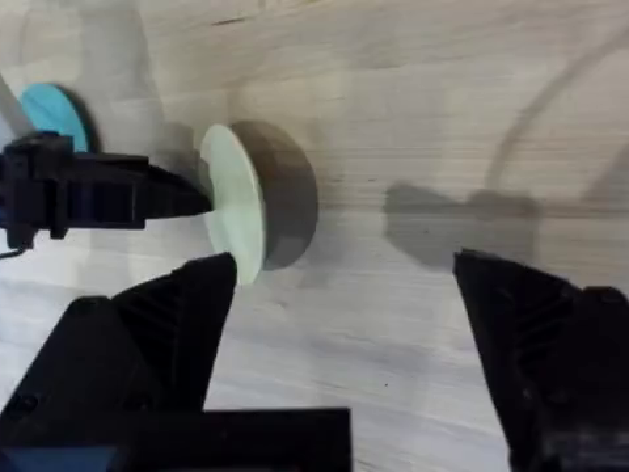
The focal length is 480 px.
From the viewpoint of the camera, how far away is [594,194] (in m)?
0.247

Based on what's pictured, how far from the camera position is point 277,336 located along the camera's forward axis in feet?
1.271

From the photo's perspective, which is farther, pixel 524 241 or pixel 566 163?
pixel 524 241

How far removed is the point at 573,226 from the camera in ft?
0.839

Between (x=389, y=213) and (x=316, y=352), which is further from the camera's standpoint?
(x=316, y=352)

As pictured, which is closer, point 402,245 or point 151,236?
point 402,245

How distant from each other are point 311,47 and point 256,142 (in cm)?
7.9

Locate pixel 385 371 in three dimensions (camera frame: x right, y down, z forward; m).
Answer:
(0.051, 0.097, 0.341)

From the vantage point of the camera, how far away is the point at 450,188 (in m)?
0.287

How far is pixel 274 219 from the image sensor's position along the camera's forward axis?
0.362 m

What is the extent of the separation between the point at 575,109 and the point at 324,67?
0.507 feet

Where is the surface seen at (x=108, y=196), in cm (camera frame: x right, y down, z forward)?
(-13.5, -2.6, 32.2)

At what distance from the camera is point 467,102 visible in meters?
0.271

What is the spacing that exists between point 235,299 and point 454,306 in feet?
0.604

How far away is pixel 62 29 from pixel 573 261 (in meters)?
0.455

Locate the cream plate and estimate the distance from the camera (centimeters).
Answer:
(236,203), 34.3 centimeters

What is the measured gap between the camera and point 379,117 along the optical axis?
0.986 feet

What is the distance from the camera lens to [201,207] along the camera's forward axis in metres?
0.369
